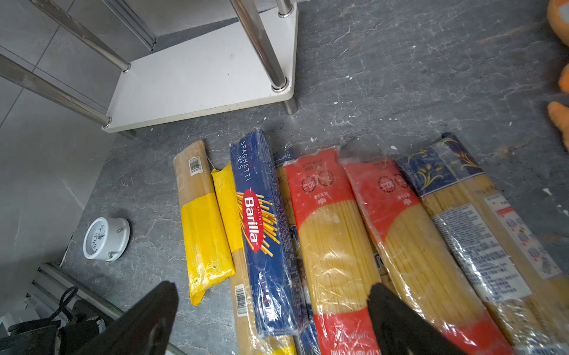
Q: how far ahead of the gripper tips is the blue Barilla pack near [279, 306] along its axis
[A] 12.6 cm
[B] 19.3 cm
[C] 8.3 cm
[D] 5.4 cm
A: [C] 8.3 cm
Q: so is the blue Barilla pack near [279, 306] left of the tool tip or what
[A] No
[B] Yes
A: [A] No
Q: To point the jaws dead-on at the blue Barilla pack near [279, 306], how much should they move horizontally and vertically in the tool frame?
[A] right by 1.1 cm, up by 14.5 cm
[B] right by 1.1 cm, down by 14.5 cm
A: [B] right by 1.1 cm, down by 14.5 cm
